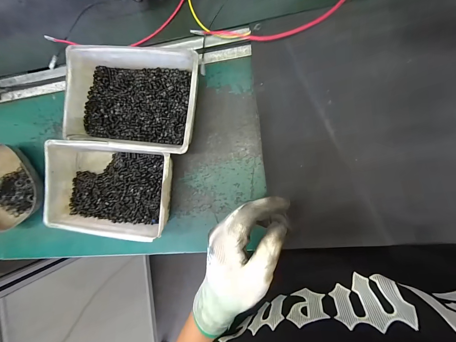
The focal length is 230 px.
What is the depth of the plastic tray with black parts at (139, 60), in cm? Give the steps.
Edge pixels: (64, 99), (196, 99)
Actual span ~ 20.2 cm
Span in the image = 196 - 64 = 132 px
Distance = focal length * actual span / span in the image = 230 * 20.2 / 132 = 35.2 cm
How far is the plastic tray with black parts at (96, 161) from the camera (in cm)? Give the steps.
Edge pixels: (45, 191), (171, 191)
Actual span ~ 20.3 cm
Span in the image = 171 - 45 = 126 px
Distance = focal length * actual span / span in the image = 230 * 20.3 / 126 = 37.1 cm
